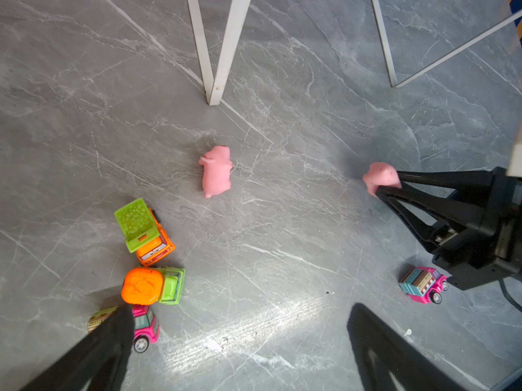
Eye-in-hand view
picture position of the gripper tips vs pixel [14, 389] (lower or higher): higher
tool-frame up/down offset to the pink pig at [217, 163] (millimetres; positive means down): -17
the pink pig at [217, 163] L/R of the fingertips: left
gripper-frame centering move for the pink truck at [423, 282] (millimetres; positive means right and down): [226, 128]
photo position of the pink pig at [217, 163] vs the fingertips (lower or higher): higher
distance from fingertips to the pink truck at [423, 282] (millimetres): 291
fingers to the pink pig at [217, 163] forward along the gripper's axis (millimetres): 135
